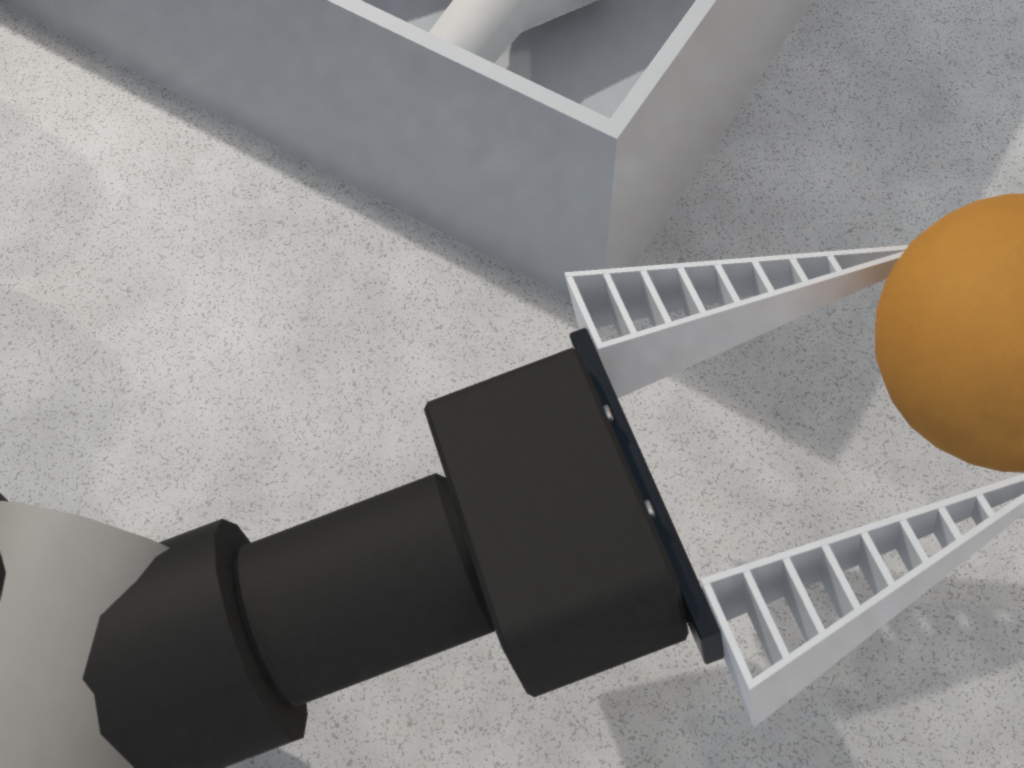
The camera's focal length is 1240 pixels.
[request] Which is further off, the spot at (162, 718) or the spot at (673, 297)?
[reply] spot at (673, 297)
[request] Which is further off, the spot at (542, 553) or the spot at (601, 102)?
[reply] spot at (601, 102)
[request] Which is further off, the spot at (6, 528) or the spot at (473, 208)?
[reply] spot at (473, 208)
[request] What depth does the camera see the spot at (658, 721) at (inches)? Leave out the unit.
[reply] 17.7
